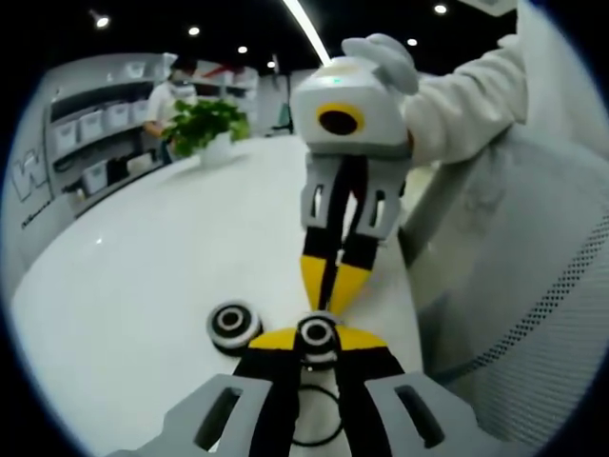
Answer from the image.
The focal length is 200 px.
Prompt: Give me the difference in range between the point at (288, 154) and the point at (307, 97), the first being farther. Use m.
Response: 0.684 m

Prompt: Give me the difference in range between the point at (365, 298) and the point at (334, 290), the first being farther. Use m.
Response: 0.033 m

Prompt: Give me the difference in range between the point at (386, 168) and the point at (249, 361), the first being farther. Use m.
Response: 0.063 m

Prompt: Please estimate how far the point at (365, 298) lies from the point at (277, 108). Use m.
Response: 5.213 m

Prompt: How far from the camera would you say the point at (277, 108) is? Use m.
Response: 4.239 m

